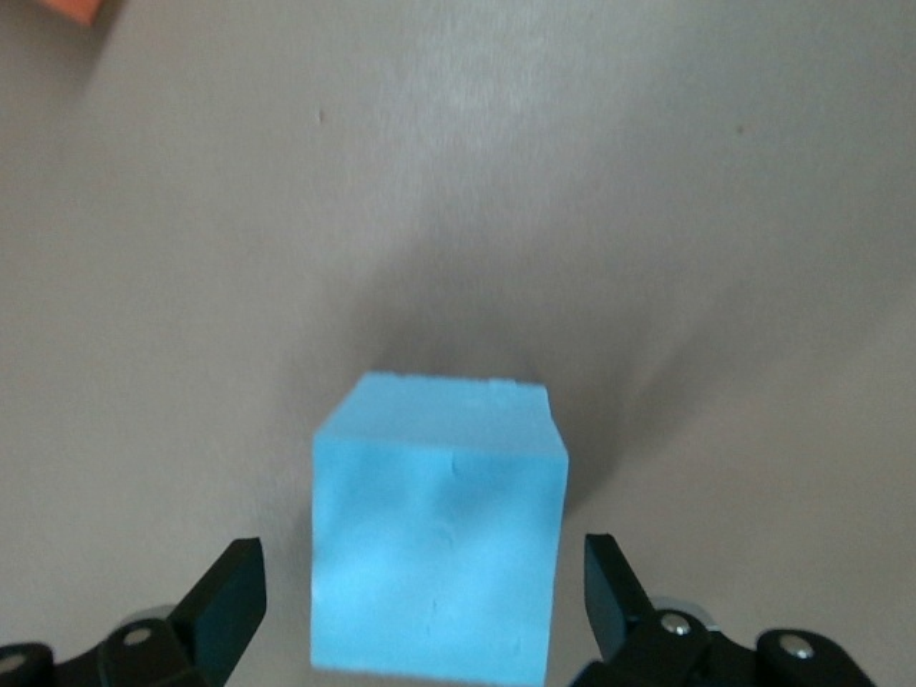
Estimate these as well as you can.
<question>How far to the left or right of where the gripper is pointing is the light blue block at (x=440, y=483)?</question>
<answer>Right 0.6 cm.</answer>
<question>How far is the light blue block from the tool's pointing line, up or down, in the wrist camera image?</question>
<answer>Up 3.1 cm.</answer>
<question>Depth reading at the light blue block?</question>
<answer>Roughly 13.0 cm.</answer>
